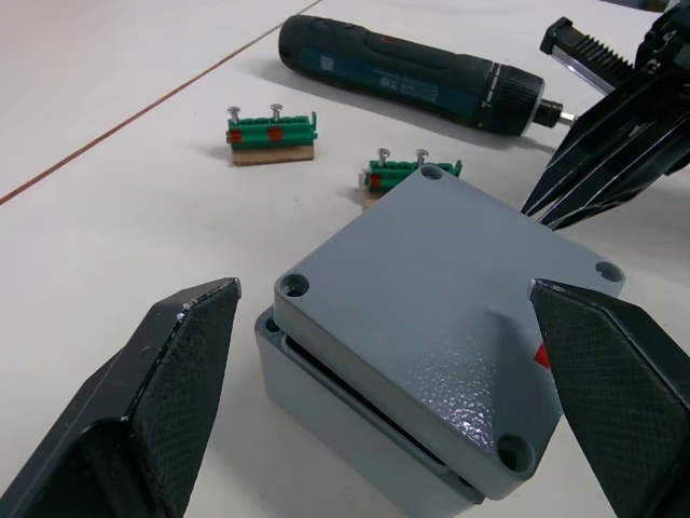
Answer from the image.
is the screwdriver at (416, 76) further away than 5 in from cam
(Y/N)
Y
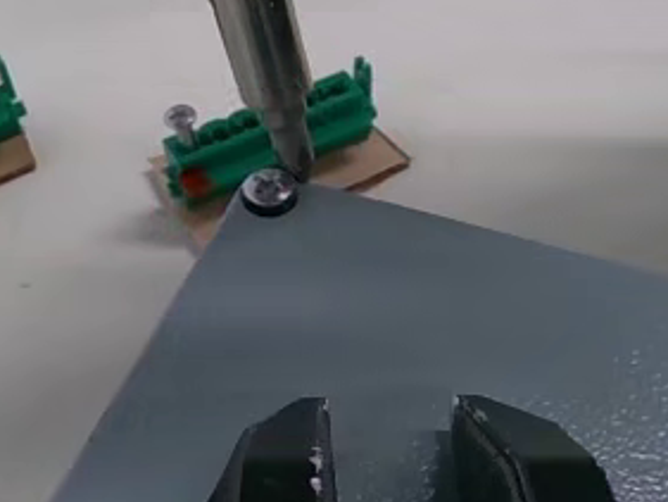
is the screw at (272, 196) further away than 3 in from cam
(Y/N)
Y
